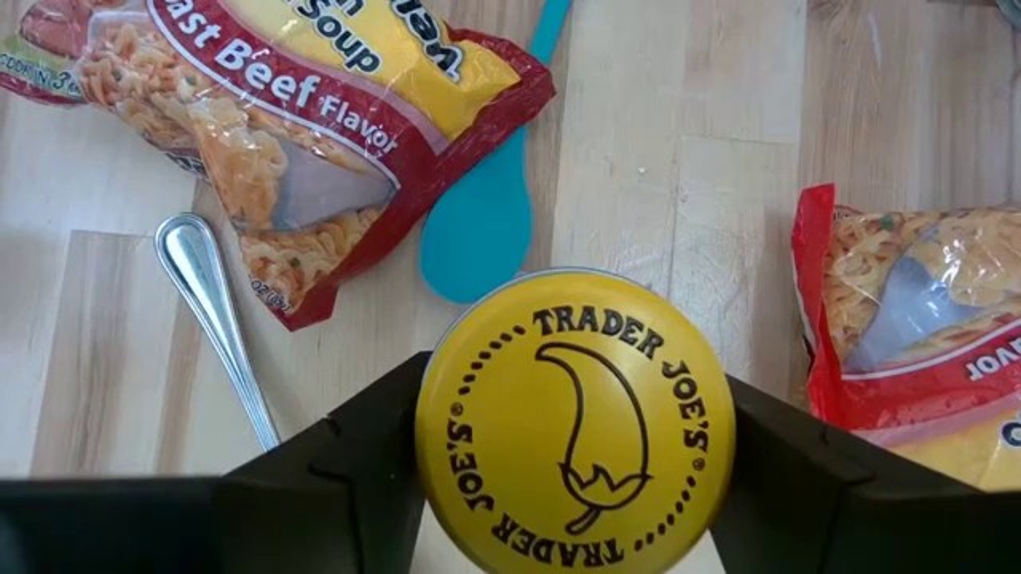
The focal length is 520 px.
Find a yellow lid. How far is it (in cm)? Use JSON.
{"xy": [576, 415], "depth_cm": 7.4}
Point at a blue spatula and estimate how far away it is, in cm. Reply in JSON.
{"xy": [476, 236], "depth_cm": 17.7}
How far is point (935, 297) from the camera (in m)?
0.148
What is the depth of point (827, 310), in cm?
16.2
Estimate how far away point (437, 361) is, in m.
0.078
